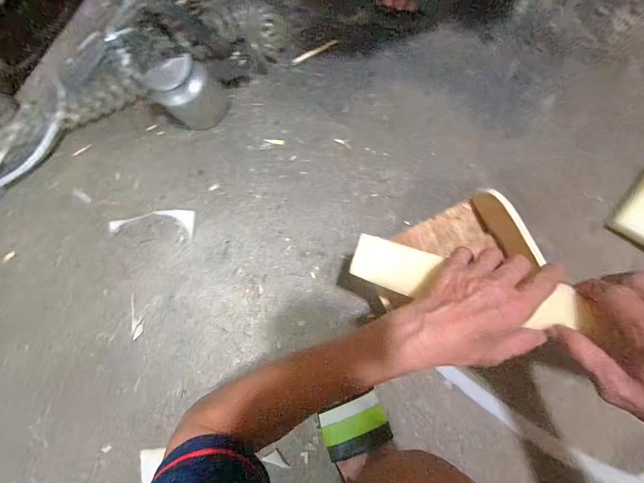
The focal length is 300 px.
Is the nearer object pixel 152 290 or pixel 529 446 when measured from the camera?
pixel 529 446

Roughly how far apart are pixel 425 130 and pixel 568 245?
30.2cm

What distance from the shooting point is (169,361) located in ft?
1.89

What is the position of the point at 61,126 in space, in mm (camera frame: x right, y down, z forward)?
(-541, -239, 641)

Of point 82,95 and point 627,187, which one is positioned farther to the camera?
point 82,95

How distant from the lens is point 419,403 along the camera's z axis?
499 mm

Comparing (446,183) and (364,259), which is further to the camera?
(446,183)

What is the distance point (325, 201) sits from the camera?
21.67 inches

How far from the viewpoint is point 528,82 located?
51.6 centimetres

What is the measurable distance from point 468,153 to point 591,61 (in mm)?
238

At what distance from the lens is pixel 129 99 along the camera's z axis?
23.93 inches

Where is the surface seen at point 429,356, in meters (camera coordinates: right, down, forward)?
(0.093, 0.099, 0.260)

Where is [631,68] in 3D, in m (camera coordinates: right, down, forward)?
(0.496, -0.277, 0.479)

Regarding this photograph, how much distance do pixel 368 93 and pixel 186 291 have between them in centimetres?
50.2

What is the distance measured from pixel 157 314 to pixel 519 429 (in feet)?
2.16

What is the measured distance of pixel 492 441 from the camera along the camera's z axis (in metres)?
0.48

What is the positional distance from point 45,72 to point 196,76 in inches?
17.20

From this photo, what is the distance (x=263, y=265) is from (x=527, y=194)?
47.8 centimetres

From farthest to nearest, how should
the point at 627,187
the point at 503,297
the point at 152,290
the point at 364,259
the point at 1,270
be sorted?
1. the point at 1,270
2. the point at 152,290
3. the point at 627,187
4. the point at 364,259
5. the point at 503,297

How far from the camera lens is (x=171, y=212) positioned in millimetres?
598

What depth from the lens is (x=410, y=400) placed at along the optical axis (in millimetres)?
502

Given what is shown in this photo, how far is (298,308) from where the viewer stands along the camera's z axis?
1.791 feet

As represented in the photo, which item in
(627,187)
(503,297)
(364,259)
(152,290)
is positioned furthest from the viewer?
(152,290)
